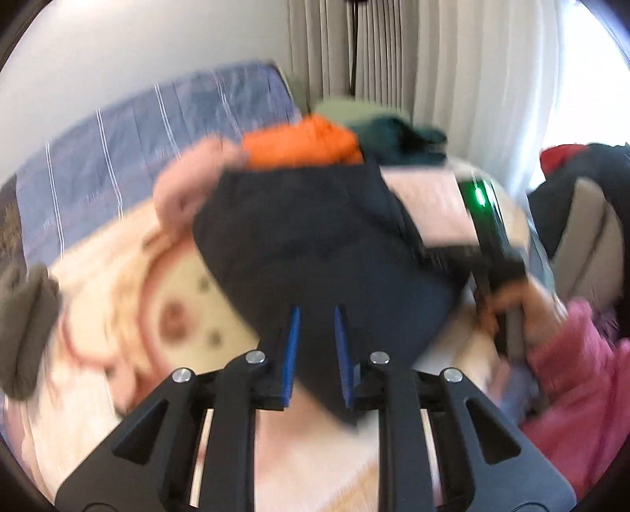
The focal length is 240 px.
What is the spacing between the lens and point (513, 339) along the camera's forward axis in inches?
7.75

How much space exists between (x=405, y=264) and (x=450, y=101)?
108.2 cm

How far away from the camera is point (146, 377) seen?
0.208 meters

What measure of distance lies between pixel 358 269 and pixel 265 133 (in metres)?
0.569

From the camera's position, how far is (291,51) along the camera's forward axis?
4.068 feet

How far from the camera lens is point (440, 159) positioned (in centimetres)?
52.6

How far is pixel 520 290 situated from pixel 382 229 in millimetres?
180

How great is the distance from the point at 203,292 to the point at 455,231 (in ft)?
1.296

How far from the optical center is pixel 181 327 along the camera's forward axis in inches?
10.41

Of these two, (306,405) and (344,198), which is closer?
(306,405)

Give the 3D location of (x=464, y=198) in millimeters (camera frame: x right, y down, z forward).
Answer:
(151, -53, 212)

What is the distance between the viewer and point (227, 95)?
38.13 inches

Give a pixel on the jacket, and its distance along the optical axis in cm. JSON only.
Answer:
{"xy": [315, 236], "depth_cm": 24.6}

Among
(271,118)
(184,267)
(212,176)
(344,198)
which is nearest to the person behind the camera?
(344,198)

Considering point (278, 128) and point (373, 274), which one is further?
point (278, 128)

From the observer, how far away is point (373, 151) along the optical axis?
50.4 centimetres

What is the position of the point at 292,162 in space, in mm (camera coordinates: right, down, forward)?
(-49, -179, 473)

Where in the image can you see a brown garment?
(23, 322)

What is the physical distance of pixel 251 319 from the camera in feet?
0.726
